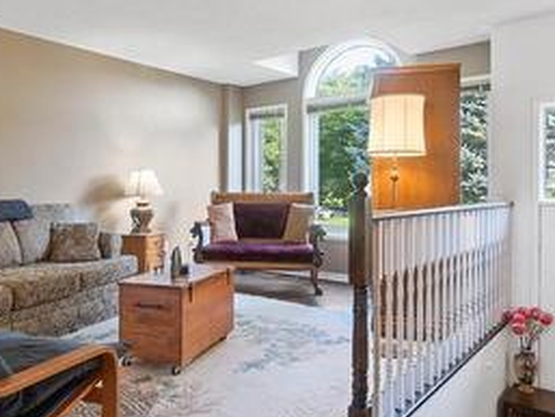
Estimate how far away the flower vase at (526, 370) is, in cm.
361.9
